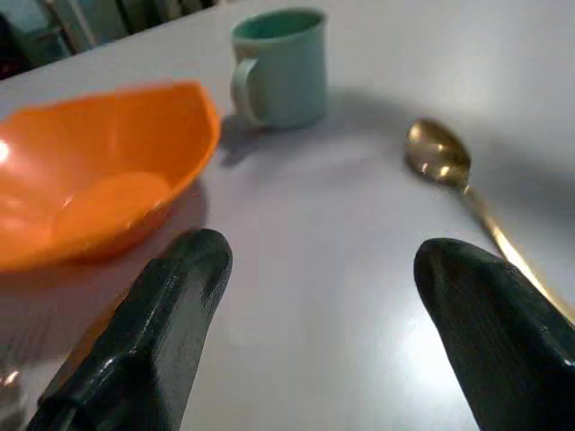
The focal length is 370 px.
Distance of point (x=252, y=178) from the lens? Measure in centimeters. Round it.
Roughly 27 centimeters
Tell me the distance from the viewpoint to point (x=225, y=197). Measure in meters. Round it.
Roughly 0.26 meters
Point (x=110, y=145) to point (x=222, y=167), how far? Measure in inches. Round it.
Roughly 4 inches
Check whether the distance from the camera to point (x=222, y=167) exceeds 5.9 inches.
Yes
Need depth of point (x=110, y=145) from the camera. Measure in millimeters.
Roughly 288 millimeters
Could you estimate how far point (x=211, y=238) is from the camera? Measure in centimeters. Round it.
Roughly 9 centimeters
